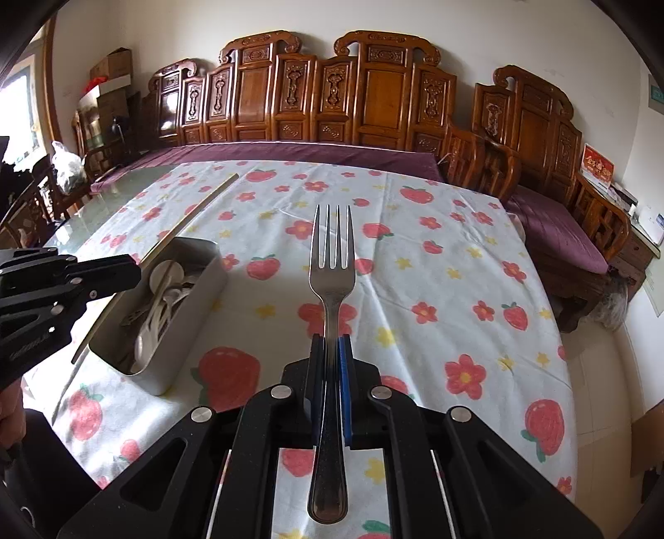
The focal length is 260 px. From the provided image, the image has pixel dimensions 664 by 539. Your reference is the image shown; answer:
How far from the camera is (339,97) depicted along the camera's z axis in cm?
103.5

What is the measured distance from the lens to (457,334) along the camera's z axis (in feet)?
0.944

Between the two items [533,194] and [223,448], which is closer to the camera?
[223,448]

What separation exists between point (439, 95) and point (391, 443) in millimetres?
1352

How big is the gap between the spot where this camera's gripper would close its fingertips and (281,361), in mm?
153

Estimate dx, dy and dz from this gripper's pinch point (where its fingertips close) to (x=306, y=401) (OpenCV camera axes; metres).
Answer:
(-0.009, 0.004, -0.052)

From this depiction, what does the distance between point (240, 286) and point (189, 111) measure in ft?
5.287

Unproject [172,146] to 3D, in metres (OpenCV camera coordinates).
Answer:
(-1.099, -0.929, 1.353)

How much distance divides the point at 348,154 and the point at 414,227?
0.734 metres

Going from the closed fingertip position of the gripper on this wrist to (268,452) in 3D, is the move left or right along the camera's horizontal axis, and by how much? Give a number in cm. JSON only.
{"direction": "left", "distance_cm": 1.7}

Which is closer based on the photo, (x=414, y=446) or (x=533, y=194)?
(x=414, y=446)

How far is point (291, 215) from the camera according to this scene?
459 mm

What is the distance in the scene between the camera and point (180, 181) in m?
0.609

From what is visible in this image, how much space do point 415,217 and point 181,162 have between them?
1.204 meters

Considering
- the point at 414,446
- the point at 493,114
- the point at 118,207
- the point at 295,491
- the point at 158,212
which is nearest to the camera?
the point at 414,446

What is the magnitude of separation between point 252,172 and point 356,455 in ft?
2.134

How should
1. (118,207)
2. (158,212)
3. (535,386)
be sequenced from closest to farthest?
(535,386)
(158,212)
(118,207)

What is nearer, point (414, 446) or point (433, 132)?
point (414, 446)

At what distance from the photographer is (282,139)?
1.218m

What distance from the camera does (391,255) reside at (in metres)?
0.388

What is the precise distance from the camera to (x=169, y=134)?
1308mm

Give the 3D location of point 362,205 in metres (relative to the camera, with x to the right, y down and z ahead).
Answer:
(0.064, -0.148, 0.490)

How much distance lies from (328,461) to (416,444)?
0.041m

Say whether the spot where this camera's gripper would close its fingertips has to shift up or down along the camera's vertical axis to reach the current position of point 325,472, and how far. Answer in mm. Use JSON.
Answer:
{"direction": "down", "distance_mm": 34}

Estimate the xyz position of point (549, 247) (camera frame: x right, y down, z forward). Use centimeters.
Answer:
(73.7, -10.9, 62.3)

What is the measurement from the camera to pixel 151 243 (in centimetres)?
40.5

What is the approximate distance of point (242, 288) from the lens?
33.3cm
